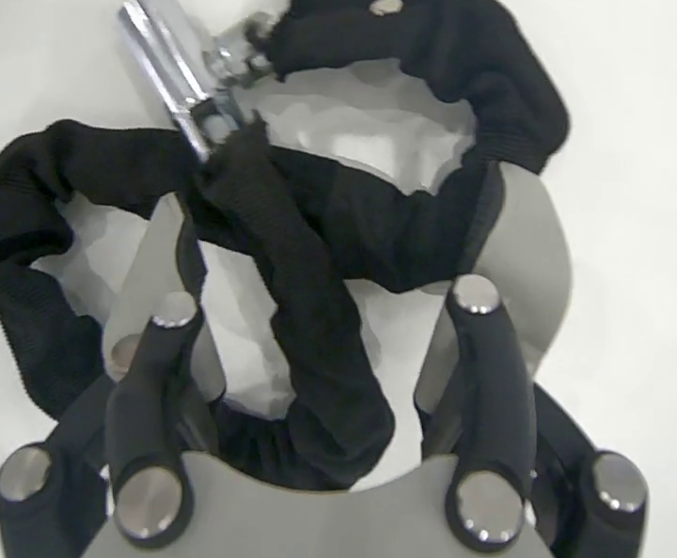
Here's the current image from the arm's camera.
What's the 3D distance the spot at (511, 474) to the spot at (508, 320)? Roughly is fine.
around 30 millimeters
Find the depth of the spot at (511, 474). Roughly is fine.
around 67 millimeters
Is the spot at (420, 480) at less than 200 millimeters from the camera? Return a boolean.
true
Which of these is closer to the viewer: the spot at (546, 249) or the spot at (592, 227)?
the spot at (546, 249)
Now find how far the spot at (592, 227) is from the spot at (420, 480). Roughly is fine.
around 105 millimeters
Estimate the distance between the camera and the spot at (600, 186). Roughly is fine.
around 131 millimeters
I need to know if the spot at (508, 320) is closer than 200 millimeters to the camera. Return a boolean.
true
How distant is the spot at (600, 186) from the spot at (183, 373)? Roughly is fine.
around 124 millimeters
